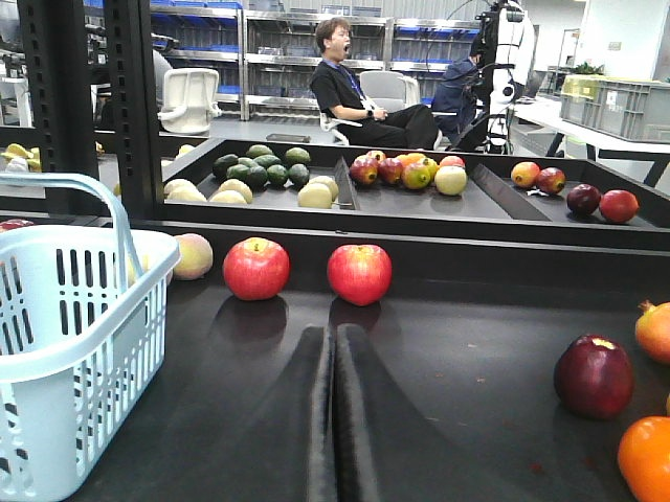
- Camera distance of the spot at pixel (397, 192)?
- The estimated depth of the spot at pixel (397, 192) from the camera is 1407 millimeters.
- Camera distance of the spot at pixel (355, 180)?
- The estimated depth of the spot at pixel (355, 180) from the camera is 1437 millimeters.
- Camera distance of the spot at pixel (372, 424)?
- The estimated depth of the spot at pixel (372, 424) from the camera is 77 millimeters.
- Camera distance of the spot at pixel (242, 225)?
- The estimated depth of the spot at pixel (242, 225) from the camera is 983 millimeters.
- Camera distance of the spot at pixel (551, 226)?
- The estimated depth of the spot at pixel (551, 226) from the camera is 961 millimeters.
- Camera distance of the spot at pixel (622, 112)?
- The estimated depth of the spot at pixel (622, 112) from the camera is 2100 millimeters.
